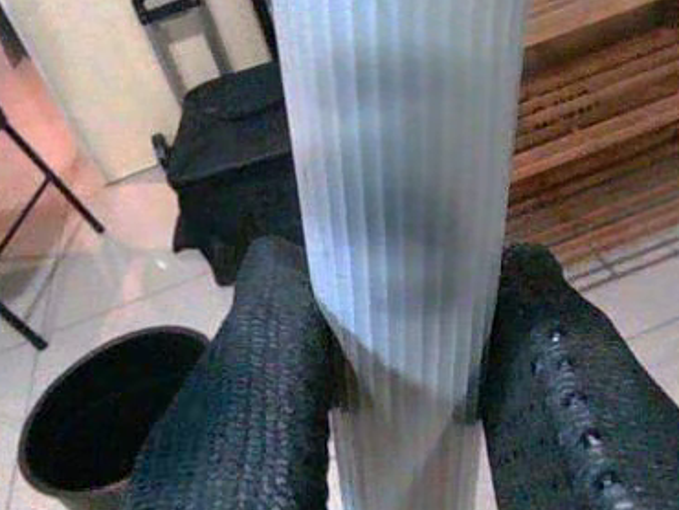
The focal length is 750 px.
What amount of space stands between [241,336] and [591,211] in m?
1.153

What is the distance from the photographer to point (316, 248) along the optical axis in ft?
0.246

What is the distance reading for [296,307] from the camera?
3.06 inches

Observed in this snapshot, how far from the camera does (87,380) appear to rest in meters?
0.959

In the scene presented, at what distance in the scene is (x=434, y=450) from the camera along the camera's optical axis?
0.091 metres

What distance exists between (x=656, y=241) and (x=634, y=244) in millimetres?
34

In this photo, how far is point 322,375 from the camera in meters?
0.073

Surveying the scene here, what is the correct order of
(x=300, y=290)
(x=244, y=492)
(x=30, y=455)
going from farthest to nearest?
(x=30, y=455) > (x=300, y=290) > (x=244, y=492)

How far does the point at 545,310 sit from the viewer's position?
8.1 cm

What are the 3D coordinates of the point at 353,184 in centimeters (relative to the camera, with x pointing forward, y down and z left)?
(6.6, -0.6, -0.1)

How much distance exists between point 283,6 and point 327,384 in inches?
1.41

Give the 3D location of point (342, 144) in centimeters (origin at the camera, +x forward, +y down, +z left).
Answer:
(6.4, -1.0, 0.0)

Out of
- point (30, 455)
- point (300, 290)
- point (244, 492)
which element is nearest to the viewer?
point (244, 492)

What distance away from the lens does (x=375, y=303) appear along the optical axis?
0.073 meters

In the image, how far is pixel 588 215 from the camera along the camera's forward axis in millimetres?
1148

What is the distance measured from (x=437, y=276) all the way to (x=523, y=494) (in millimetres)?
22

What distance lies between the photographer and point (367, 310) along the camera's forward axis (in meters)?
0.074

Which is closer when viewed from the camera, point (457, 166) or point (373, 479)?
point (457, 166)

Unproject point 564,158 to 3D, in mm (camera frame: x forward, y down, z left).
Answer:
(946, -126, -293)

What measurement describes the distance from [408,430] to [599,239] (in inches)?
43.29

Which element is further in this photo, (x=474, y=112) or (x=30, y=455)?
(x=30, y=455)

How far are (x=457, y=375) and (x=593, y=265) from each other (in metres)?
1.115

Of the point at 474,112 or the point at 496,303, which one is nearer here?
the point at 474,112
